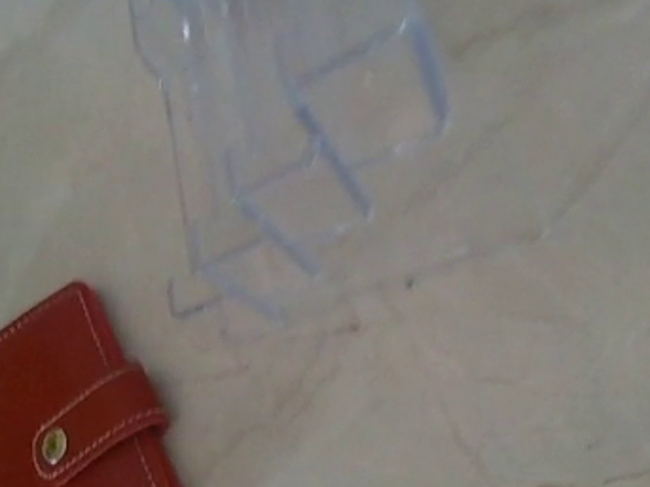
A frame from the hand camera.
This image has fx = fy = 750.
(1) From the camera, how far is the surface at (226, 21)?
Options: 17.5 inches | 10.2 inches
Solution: 10.2 inches
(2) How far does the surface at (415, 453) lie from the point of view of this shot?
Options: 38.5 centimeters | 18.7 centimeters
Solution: 18.7 centimeters
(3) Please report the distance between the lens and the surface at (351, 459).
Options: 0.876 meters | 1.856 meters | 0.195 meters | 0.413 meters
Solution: 0.195 meters
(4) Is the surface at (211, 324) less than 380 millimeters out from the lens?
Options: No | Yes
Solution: Yes
